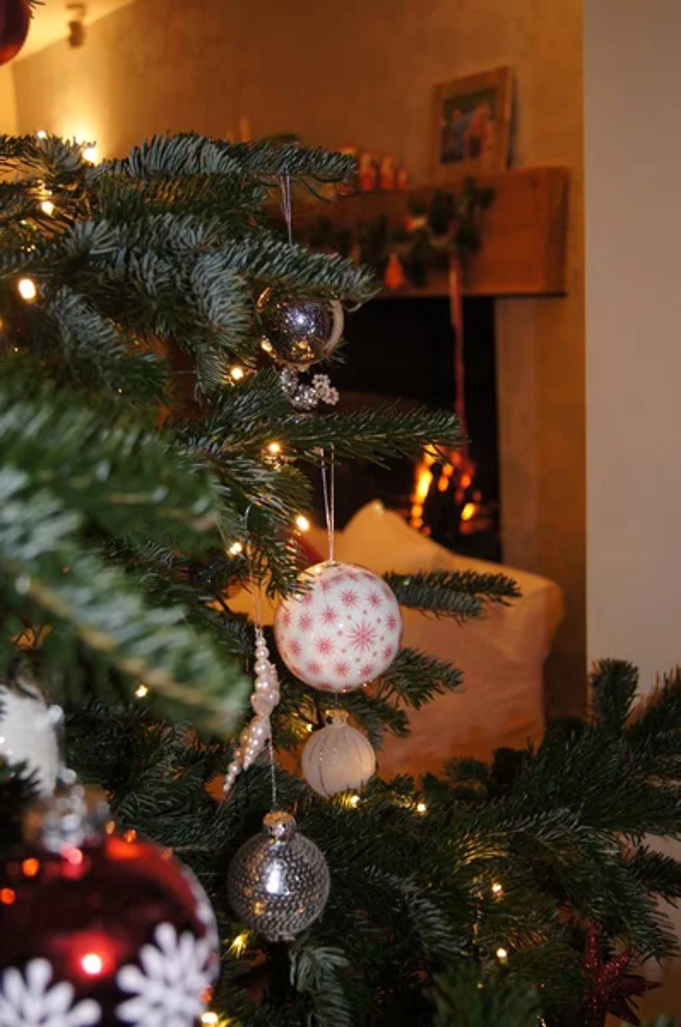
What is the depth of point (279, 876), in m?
0.562
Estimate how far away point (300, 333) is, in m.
0.707
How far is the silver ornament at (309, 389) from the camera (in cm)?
74.4
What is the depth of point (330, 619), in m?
0.727
